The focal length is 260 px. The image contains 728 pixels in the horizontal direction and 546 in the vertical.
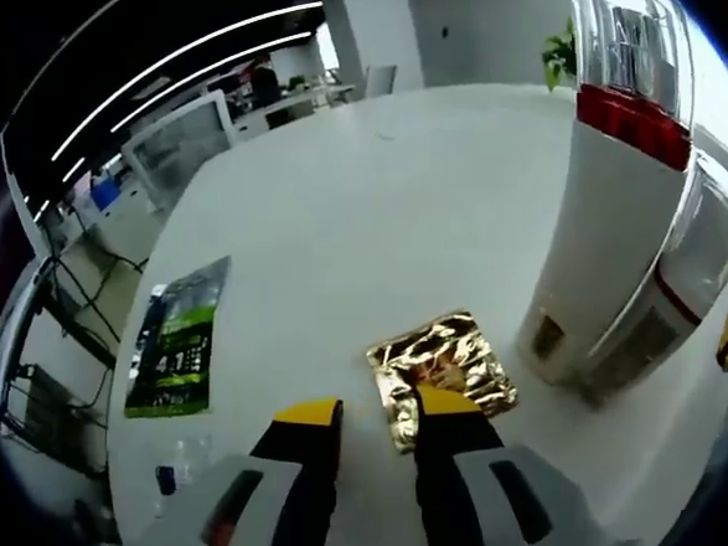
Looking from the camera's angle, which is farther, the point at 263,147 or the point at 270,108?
the point at 270,108

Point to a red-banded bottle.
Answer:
[698,259]

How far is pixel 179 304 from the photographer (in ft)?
0.689

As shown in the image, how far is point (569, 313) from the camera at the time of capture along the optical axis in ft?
0.251

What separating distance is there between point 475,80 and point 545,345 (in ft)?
10.845

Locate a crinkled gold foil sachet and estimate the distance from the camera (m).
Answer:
(443, 369), 0.127 m

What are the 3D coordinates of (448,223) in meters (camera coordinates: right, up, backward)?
(0.071, 0.041, -0.212)

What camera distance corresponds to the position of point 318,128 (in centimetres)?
60.7

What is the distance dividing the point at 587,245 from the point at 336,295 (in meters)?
0.153

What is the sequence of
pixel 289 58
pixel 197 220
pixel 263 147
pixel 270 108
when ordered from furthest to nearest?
pixel 289 58, pixel 270 108, pixel 263 147, pixel 197 220

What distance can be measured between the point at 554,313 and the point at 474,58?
3.313 metres

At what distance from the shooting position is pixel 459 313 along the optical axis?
0.490 ft

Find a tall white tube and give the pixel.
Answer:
(605, 235)

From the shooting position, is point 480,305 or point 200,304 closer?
point 480,305

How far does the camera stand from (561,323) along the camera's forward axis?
0.271 feet

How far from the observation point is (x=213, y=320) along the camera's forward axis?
188mm

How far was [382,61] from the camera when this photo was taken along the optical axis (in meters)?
2.052

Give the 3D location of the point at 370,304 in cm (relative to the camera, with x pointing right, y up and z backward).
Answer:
(0.4, -2.0, -17.0)

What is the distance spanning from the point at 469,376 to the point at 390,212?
16.6 cm

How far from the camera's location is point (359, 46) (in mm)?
1888
